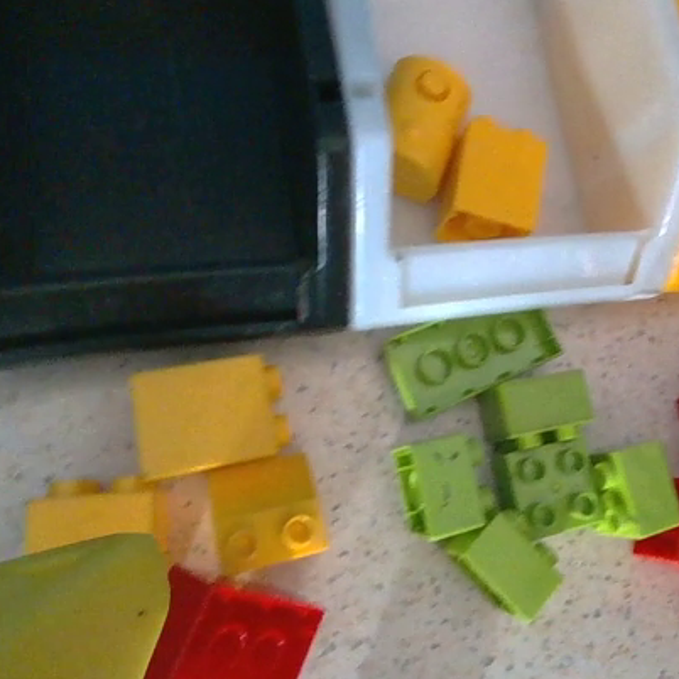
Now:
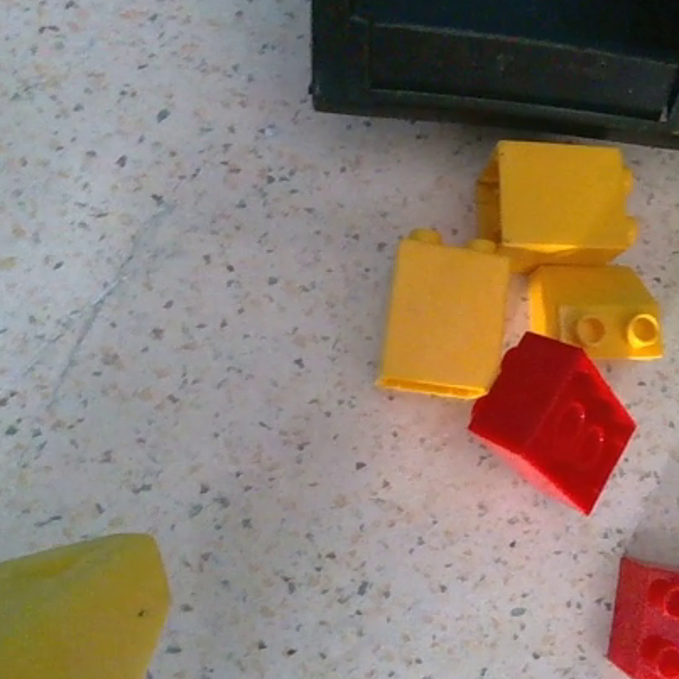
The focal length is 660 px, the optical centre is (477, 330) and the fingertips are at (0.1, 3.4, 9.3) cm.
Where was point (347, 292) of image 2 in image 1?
[15, 536]
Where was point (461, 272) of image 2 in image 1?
[102, 518]
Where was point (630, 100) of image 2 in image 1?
[263, 306]
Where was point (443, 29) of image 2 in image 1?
[44, 286]
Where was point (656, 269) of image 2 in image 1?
[346, 436]
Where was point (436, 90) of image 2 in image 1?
[53, 338]
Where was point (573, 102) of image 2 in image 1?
[204, 319]
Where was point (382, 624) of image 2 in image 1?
out of view
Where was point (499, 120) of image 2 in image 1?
[135, 346]
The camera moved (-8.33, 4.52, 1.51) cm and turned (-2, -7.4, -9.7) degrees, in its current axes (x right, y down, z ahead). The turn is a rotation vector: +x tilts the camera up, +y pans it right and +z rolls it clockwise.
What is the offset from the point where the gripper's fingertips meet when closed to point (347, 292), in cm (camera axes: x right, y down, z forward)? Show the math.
Same point in image 1: (15, 536)
Lens distortion: small
With the camera's turn undone = (15, 536) rotated by (2, 7.4, 9.7) degrees = (112, 429)
Shift in x = 112 - 347 = -235 px
Pixels from centre = 112 - 477 = -365 px
Depth = (focal length * move right - pixels from centre * move ahead) / shift = (660 * (-8.33) - (-365) * 1.51) / (-235) = (-5497.8 - (-551.15)) / (-235) = -4946.65 / (-235) = 21.0 cm
Right of the camera = (x - centre x) * depth / focal length = (347 - 477) * 21.0 / 660 = -4.1 cm
Down from the camera = (y - centre y) * depth / focal length = (292 - 330) * 21.0 / 660 = -1.2 cm
From the fingertips = (right, down, depth) - fingertips = (-4.1, -1.2, 21.0) - (0.1, 3.4, 9.3) = (-4.2, -4.6, 11.7) cm
Is that point where the fingertips would close? no
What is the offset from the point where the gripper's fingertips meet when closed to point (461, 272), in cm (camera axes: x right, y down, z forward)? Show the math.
Same point in image 1: (102, 518)
Lens distortion: small
With the camera's turn undone = (102, 518) rotated by (2, 7.4, 9.7) degrees = (188, 428)
Shift in x = 188 - 461 = -273 px
Pixels from centre = 188 - 477 = -289 px
Depth = (focal length * move right - pixels from centre * move ahead) / shift = (660 * (-8.33) - (-289) * 1.51) / (-273) = (-5497.8 - (-436.39)) / (-273) = -5061.41 / (-273) = 18.5 cm
Right of the camera = (x - centre x) * depth / focal length = (461 - 477) * 18.5 / 660 = -0.4 cm
Down from the camera = (y - centre y) * depth / focal length = (272 - 330) * 18.5 / 660 = -1.6 cm
From the fingertips = (right, down, depth) - fingertips = (-0.4, -1.6, 18.5) - (0.1, 3.4, 9.3) = (-0.5, -5.0, 9.2) cm
Is that point where the fingertips would close? no
